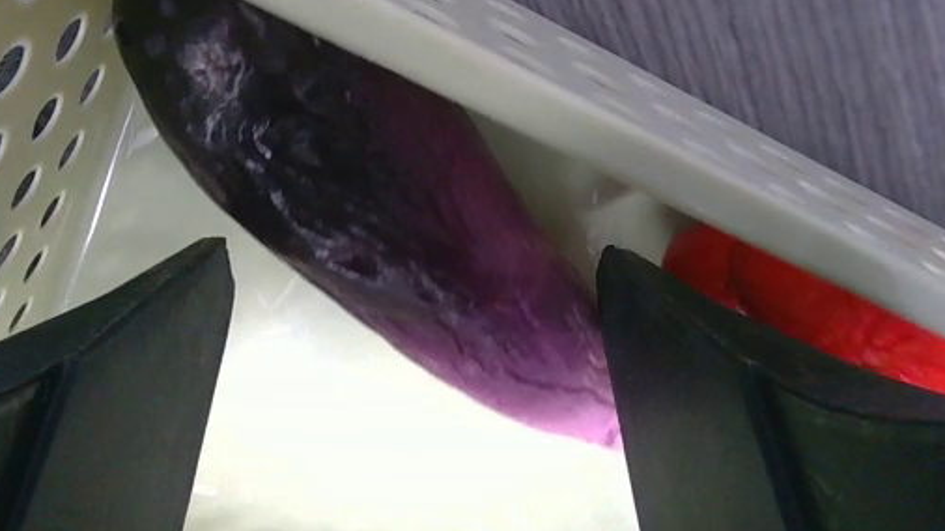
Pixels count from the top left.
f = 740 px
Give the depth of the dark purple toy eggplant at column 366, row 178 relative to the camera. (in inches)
4
